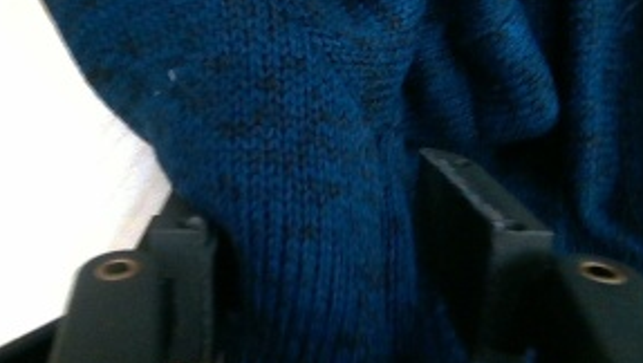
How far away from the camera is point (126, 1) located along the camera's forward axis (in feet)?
0.25

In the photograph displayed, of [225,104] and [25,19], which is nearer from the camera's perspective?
[225,104]

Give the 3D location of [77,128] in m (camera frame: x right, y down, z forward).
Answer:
(-0.059, -0.013, 0.113)

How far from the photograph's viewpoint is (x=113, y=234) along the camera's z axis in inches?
4.42

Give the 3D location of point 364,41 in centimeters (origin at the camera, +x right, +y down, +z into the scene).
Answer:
(0.7, -2.5, 8.6)

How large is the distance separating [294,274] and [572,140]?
0.07m

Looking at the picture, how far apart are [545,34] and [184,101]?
0.256 feet

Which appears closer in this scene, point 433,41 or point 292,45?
point 292,45

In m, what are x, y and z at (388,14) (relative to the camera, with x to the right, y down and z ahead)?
(0.012, -0.030, 0.086)

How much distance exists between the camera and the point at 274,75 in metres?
0.08

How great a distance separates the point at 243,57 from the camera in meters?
0.08

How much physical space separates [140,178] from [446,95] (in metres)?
0.07

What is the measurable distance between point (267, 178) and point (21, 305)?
0.07 metres

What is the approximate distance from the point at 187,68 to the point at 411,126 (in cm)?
5.1

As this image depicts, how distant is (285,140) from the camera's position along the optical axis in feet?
0.25

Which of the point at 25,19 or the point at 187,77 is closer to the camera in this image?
the point at 187,77

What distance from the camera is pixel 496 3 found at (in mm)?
96

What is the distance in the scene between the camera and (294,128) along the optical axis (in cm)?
7.7

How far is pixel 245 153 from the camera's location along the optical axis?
7.6 centimetres

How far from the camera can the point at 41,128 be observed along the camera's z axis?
0.365 feet

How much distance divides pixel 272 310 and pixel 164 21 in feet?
0.16
